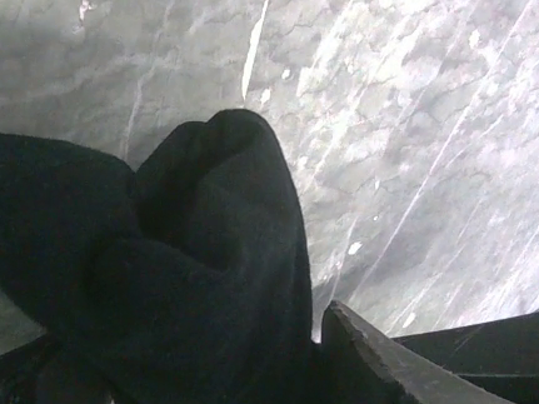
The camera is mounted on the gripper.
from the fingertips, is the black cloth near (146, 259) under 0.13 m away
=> Yes.
